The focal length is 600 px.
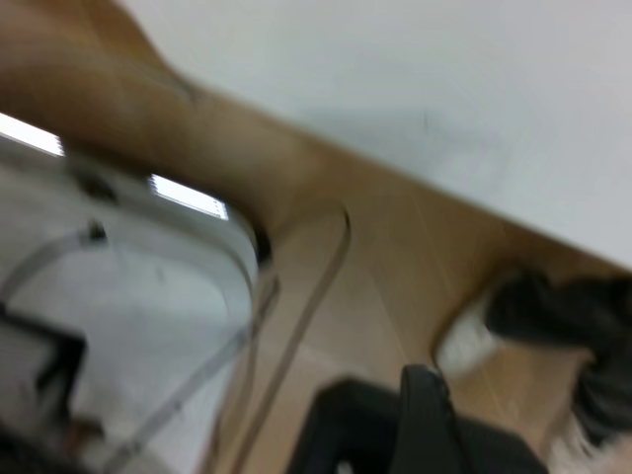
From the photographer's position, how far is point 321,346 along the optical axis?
1.677 feet

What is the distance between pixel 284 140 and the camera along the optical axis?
17.77 inches

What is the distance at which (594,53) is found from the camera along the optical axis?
0.34 meters

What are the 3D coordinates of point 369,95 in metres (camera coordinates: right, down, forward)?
(0.034, -0.083, 0.341)

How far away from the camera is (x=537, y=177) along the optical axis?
0.36m

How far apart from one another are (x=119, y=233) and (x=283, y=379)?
7.24 inches

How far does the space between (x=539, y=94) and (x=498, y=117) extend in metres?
0.03

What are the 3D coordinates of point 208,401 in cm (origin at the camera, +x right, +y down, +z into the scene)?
(-8.7, 13.6, 51.4)

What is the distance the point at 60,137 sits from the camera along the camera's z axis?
1.475 feet

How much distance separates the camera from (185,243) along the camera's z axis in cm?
46.8

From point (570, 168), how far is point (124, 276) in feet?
1.08

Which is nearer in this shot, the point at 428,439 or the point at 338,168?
the point at 428,439

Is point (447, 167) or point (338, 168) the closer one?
point (447, 167)

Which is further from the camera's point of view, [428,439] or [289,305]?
[289,305]

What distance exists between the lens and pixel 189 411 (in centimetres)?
51.6

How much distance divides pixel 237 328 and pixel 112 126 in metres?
0.18

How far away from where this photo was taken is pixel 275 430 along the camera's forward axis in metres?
0.54

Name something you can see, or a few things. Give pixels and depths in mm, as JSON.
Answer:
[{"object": "wooden floor", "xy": [395, 257], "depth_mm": 485}]
